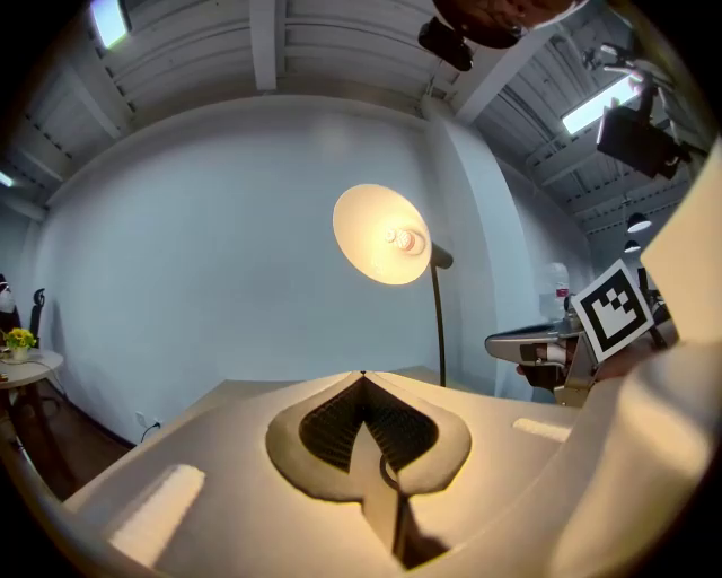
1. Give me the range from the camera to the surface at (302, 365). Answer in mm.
727 millimetres.
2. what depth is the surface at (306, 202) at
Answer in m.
0.844 metres.
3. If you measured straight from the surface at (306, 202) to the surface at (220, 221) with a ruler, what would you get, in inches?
19.1 inches.
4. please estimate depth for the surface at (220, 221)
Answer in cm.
72.8 centimetres.
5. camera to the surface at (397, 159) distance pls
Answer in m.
1.036 metres.
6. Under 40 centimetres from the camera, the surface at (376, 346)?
No.
